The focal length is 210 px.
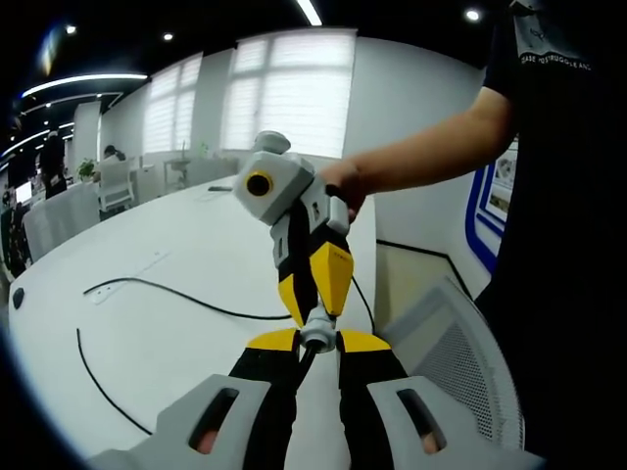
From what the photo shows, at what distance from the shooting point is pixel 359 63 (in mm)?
1732

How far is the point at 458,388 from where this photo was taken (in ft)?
0.531

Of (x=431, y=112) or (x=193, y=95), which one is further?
(x=193, y=95)

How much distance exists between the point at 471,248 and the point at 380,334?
77.71 inches

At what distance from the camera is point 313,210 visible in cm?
18.1

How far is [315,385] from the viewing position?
25.5 cm

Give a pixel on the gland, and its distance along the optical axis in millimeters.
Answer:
(318,338), 110 millimeters

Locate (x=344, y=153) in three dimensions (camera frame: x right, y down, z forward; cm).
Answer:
(31.7, -97.3, 223.9)

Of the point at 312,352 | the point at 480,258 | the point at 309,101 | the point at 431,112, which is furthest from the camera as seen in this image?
the point at 309,101

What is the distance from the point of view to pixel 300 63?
190.7cm

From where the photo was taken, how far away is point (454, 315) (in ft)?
0.780

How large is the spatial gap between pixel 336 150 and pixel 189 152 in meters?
2.434

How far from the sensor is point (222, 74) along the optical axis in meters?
2.140

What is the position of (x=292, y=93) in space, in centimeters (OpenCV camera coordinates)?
(-30.2, -178.6, 210.9)

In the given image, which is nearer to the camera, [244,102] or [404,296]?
[404,296]

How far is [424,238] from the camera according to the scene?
7.688 feet

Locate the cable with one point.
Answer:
(178, 293)

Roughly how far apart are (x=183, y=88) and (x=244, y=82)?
4.590ft

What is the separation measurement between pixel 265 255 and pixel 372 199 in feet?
3.462
